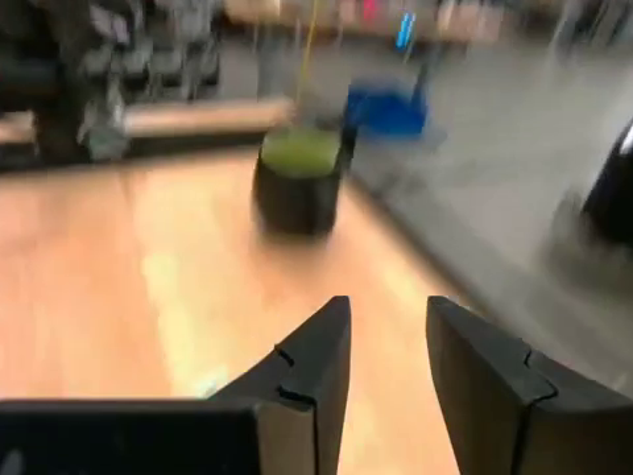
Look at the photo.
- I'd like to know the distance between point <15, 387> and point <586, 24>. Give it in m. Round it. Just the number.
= 6.26
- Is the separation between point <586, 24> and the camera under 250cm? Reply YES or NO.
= NO.
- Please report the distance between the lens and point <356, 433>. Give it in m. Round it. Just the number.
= 0.33
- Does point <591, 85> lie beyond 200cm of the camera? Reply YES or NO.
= YES.
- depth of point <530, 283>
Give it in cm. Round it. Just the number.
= 183
